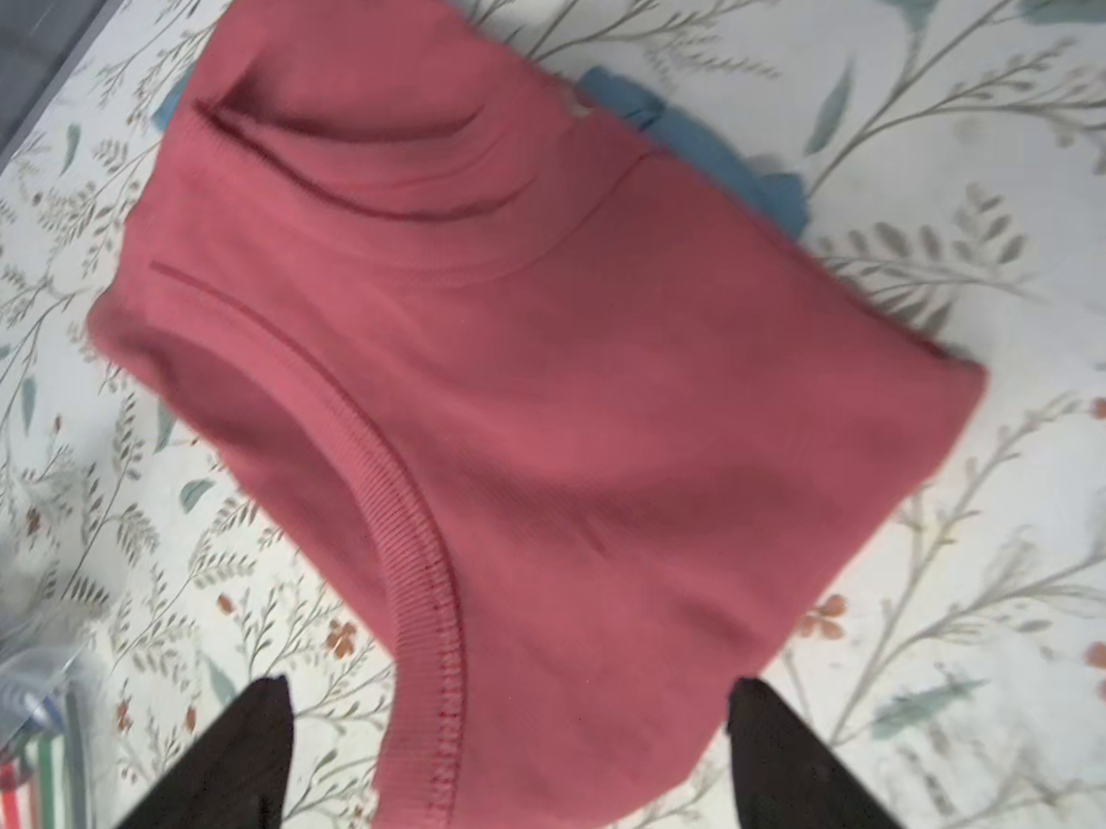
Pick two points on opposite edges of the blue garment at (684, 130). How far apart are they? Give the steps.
Physical size ≈ 8.5 cm
Edge pixels: (593, 67), (809, 217)
Size in the image = √((809 − 593)² + (217 − 67)²) = 263 px
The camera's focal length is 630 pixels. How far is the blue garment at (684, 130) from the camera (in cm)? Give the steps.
Depth = focal length × physical size / size in the image = 630 × 8.5 / 263 = 20.4 cm
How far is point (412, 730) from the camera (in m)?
0.18
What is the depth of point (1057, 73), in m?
0.16
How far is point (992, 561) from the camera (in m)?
0.15
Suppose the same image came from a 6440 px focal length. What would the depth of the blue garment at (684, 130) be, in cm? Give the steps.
Depth = focal length × physical size / size in the image = 6440 × 8.5 / 263 = 208.1 cm
